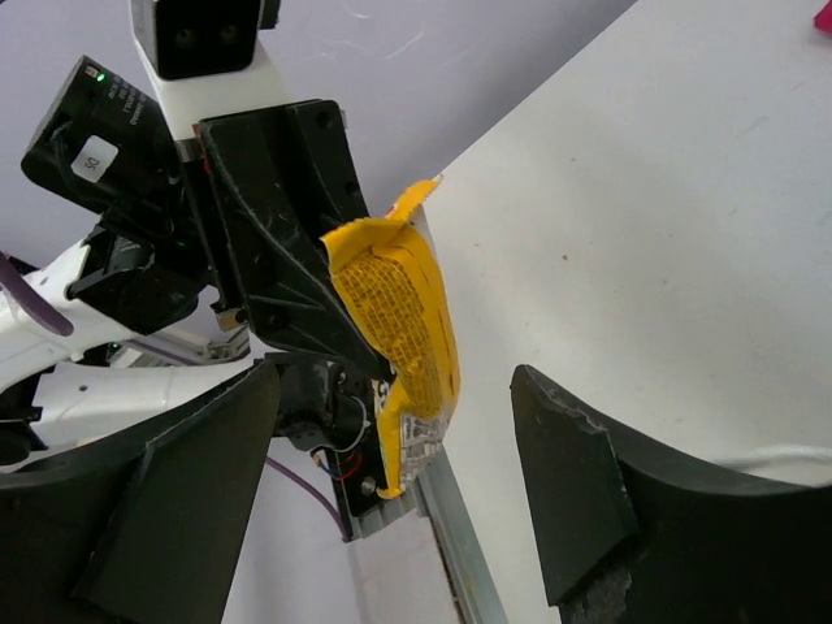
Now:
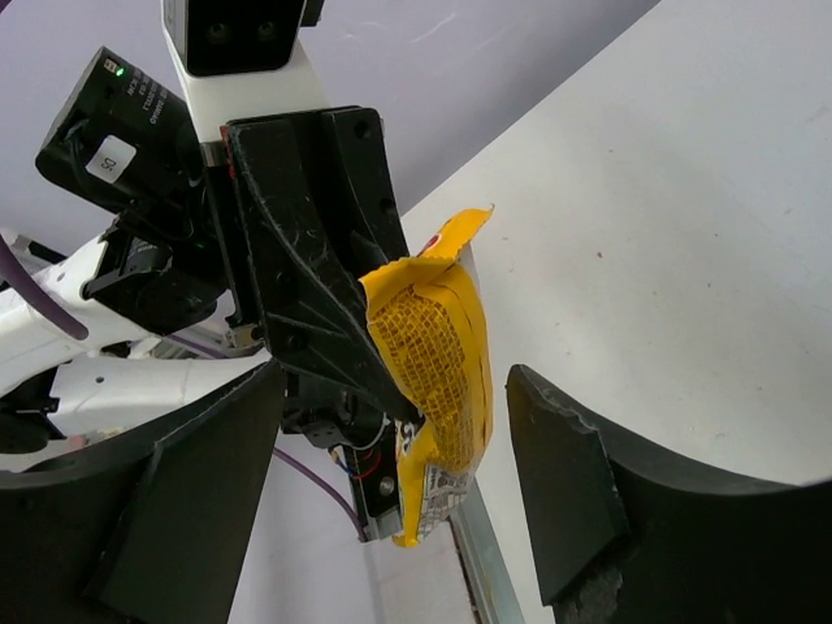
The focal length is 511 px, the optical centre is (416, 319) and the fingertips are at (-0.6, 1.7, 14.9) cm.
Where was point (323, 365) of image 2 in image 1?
[303, 340]
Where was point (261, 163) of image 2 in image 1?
[233, 154]
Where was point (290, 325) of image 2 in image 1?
[270, 304]
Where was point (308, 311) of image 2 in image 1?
[287, 290]
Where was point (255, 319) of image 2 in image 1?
[238, 302]
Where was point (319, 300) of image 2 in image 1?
[295, 278]
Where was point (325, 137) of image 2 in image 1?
[290, 129]
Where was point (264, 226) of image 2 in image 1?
[240, 214]
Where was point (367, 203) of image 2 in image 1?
[333, 187]
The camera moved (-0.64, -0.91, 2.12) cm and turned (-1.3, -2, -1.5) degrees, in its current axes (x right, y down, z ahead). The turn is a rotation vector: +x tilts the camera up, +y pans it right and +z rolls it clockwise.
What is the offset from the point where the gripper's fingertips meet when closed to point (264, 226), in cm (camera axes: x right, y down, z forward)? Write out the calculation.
In image 1: (240, 214)
Lens distortion: too large to triangulate
Depth: about 20.0 cm
Right of the camera = (x - centre x) * depth / focal length = (264 - 416) * 20.0 / 511 = -5.9 cm
Down from the camera = (y - centre y) * depth / focal length = (226 - 319) * 20.0 / 511 = -3.6 cm
From the fingertips = (right, down, depth) - fingertips = (-5.9, -3.6, 20.0) - (-0.6, 1.7, 14.9) = (-5.3, -5.3, 5.1) cm
Between the fingers? no
